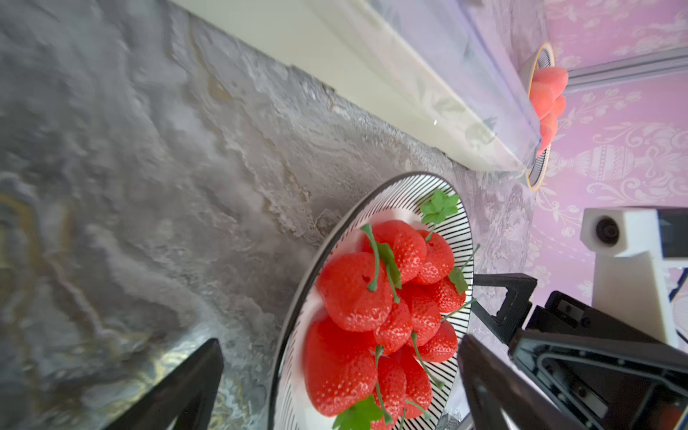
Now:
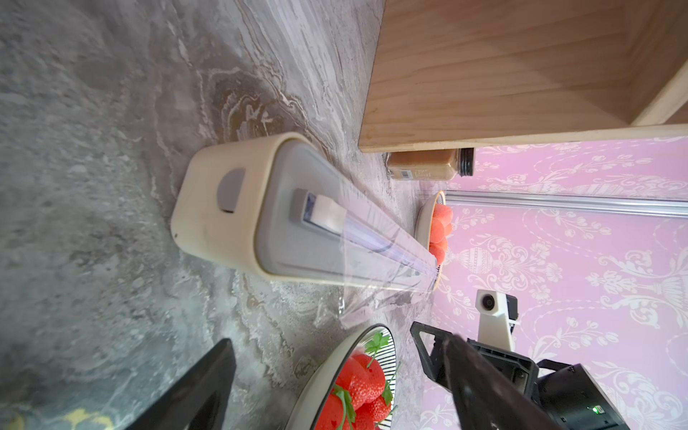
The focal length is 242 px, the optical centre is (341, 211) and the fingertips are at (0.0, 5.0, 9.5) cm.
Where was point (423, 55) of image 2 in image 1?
out of view
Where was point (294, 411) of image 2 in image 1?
[308, 275]
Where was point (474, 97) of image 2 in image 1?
out of view
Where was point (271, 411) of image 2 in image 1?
[285, 263]
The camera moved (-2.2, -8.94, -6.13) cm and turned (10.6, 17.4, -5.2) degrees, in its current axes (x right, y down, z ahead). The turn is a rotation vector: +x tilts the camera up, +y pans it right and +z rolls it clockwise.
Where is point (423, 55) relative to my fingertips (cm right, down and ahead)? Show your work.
Match in image 1: out of view, so can't triangulate
Depth by eye ≈ 25.1 cm
Right of the camera ≈ 8.5 cm
Down from the camera ≈ -15.2 cm
From the fingertips = (right, down, depth) − fingertips = (8.5, -15.2, 25.1) − (0.0, 5.0, 9.5) = (8.5, -20.2, 15.6) cm
Between the fingers? no
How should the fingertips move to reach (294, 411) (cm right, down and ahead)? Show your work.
Match in image 1: (308, 275)
Lens distortion: small, but non-square pixels can throw off triangulation
Depth by eye ≈ 18.1 cm
Right of the camera ≈ -3.6 cm
Down from the camera ≈ 14.1 cm
From the fingertips = (right, down, depth) − fingertips = (-3.6, 14.1, 18.1) − (0.0, 5.0, 9.5) = (-3.6, 9.1, 8.6) cm
Between the fingers? no
